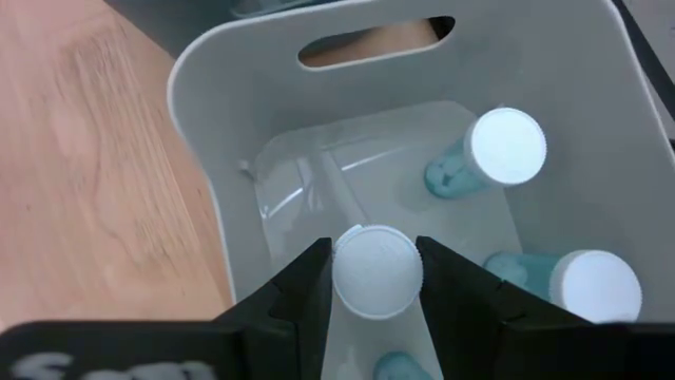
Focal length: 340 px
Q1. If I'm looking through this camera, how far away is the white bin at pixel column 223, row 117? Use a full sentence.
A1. Along the camera's viewing axis, the white bin at pixel column 223, row 117 is 12.4 cm out.

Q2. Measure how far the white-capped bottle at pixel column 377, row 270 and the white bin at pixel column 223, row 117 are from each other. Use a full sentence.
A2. The Euclidean distance from the white-capped bottle at pixel column 377, row 270 to the white bin at pixel column 223, row 117 measures 7.7 cm.

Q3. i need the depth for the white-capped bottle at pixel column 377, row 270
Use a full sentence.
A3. The distance from the camera to the white-capped bottle at pixel column 377, row 270 is 10.2 cm.

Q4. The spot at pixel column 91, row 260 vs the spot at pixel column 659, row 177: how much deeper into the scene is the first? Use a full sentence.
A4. Subtracting the depth of the spot at pixel column 659, row 177 from that of the spot at pixel column 91, row 260 gives 6.1 cm.

